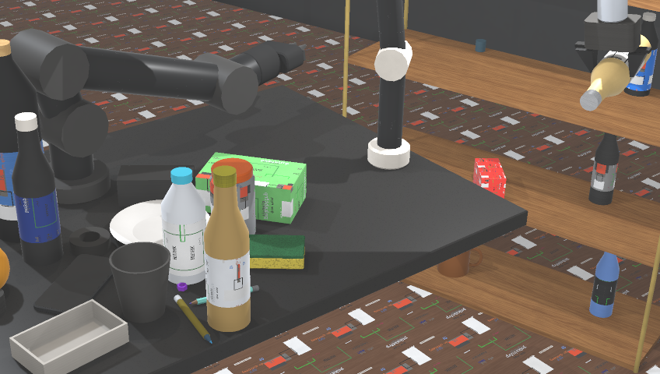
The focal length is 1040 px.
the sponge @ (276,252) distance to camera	1.55 m.
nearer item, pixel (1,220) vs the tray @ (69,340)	The tray @ (69,340).
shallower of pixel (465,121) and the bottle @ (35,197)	The bottle @ (35,197).
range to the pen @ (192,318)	1.43 m.
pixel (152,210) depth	1.69 m.
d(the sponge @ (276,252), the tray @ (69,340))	0.33 m.
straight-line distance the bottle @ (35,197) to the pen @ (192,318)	0.30 m.
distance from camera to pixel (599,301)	2.76 m.
